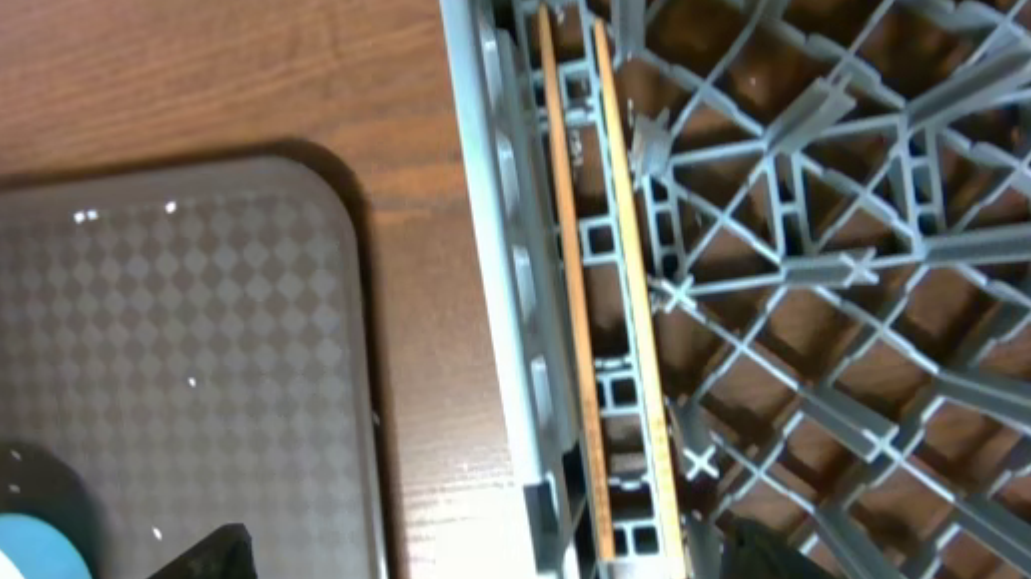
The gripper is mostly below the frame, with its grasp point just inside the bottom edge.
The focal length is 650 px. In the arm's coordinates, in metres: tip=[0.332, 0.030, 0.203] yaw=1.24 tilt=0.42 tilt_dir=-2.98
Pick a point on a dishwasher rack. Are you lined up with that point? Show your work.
Dishwasher rack: pixel (504, 342)
Spot straight below the gripper: (586, 396)
Error right in the picture: about -0.020 m
Error up in the picture: about 0.028 m
Picture right, in the arm's axes = (cos(yaw), sin(yaw)) = (cos(1.24), sin(1.24)) = (0.325, 0.946)
Picture up, in the arm's axes = (-sin(yaw), cos(yaw)) = (-0.946, 0.325)
Move = error right * picture right + error up * picture up = -0.020 * (0.325, 0.946) + 0.028 * (-0.946, 0.325) = (-0.033, -0.010) m
Target = tip + move = (0.332, 0.030) + (-0.033, -0.010) = (0.299, 0.020) m
Distance to move = sqrt((-0.033)^2 + (-0.010)^2) = 0.034 m
Lined up (within 0.02 m)? 0.034 >= 0.02, so no
